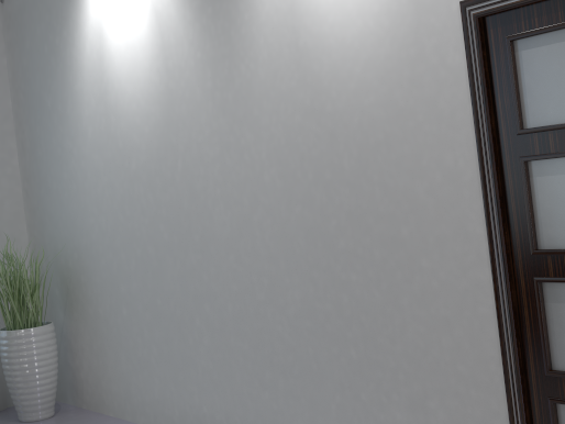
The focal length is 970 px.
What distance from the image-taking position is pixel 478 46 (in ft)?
12.2

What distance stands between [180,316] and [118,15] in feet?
6.17

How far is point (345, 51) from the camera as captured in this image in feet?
14.2

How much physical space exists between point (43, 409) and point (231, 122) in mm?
2825

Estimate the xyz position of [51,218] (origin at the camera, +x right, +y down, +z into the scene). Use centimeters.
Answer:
(-169, 4, 706)

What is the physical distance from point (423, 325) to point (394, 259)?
12.2 inches

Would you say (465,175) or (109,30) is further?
(109,30)

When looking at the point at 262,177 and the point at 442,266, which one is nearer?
the point at 442,266

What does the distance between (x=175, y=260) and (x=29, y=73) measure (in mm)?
2271

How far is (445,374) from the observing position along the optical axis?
4.07 meters

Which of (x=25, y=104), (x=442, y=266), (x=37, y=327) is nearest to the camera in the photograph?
(x=442, y=266)

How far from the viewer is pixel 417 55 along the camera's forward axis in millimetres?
3982

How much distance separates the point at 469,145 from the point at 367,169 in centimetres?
60

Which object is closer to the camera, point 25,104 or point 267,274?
point 267,274

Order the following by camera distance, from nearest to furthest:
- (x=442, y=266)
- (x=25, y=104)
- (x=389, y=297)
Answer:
(x=442, y=266), (x=389, y=297), (x=25, y=104)

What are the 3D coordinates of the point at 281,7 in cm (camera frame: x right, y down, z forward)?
(0, -98, 464)

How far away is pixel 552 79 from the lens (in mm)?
3528

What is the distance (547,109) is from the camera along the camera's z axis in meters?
3.56

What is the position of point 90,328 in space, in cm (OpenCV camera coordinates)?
(-133, 81, 673)

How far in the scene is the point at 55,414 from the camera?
22.5 feet

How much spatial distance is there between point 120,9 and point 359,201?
236cm

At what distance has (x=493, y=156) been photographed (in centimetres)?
373

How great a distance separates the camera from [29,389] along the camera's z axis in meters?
6.66
